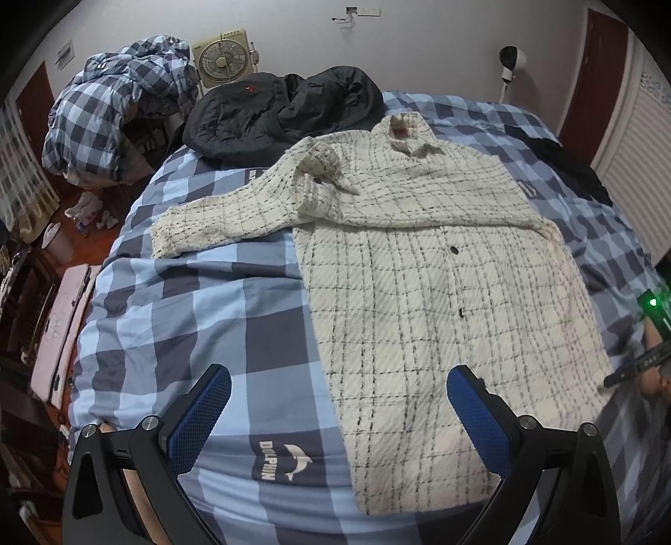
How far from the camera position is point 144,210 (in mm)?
495

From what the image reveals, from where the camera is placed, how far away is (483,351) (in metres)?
0.294

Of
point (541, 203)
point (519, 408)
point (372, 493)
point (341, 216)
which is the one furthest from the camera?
point (541, 203)

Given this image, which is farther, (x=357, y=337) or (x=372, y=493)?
(x=357, y=337)

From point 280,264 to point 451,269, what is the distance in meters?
0.252

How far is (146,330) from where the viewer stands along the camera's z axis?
31.8 centimetres

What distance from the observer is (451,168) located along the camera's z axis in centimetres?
49.9

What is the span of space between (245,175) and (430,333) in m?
0.501

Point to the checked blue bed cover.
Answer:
(176, 318)

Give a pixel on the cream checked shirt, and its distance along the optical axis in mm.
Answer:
(419, 293), 336 mm

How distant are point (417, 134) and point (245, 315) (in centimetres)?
55.9

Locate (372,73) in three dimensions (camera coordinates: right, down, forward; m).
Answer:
(0.234, -1.582, 1.391)

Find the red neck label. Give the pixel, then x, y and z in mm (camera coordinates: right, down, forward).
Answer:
[399, 132], at (149, -400, 558)

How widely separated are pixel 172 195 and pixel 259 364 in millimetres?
509

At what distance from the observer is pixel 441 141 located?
0.562 metres

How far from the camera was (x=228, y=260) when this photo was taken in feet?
1.250

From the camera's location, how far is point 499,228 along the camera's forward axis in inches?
15.67

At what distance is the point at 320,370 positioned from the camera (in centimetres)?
29.9

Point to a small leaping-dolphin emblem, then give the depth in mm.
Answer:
[300,463], 240 mm

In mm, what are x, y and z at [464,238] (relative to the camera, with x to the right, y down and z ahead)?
(204, -85, 388)

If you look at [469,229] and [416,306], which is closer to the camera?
[416,306]
